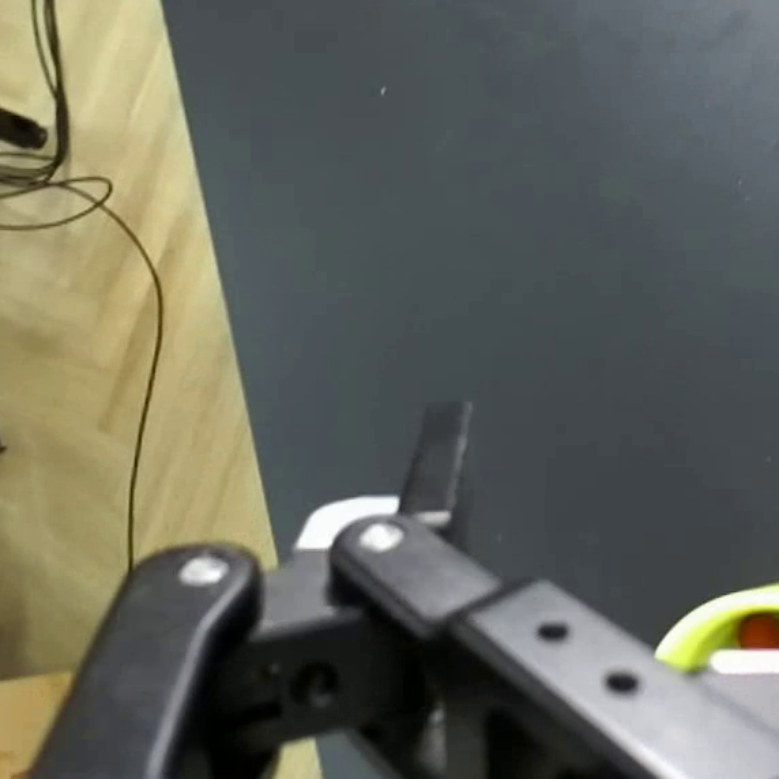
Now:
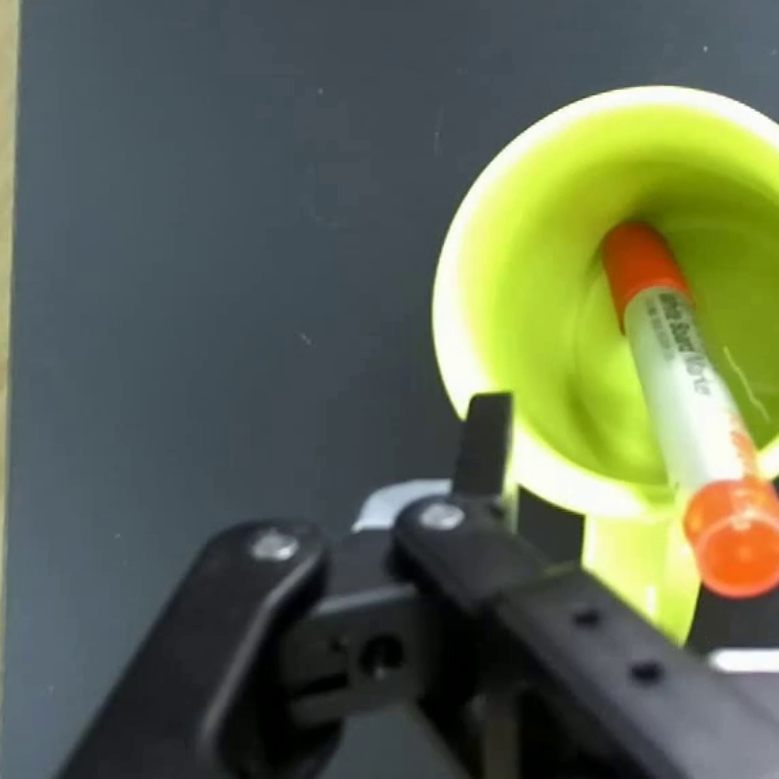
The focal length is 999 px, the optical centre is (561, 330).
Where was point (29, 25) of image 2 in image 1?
[277, 525]
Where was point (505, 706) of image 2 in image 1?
on the gripper
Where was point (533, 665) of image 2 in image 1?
on the gripper
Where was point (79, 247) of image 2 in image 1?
hidden
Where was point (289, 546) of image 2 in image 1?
on the gripper
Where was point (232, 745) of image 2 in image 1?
on the gripper
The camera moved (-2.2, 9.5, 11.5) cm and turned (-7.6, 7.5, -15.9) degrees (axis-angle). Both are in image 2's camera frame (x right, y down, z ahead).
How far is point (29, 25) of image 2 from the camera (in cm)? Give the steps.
Match in image 1: (277, 525)
Lens distortion: small
Corrected for the turn = (277, 525) rotated by (7.6, -7.5, 15.9) degrees = (109, 291)
Parallax in y = 291 − 25 = 266 px
Pixels from centre = 291 − 330 = -39 px
Depth = (focal length × move down − pixels from centre × move ahead) ÷ parallax = (999 × 9.5 − (-39) × 11.5) ÷ 266 = (9490.5 − (-448.5)) ÷ 266 = 9939 ÷ 266 = 37.4 cm
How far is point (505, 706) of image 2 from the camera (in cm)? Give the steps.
Match in image 1: it moves with the camera, so can't triangulate
Estimated depth ≈ 9.6 cm
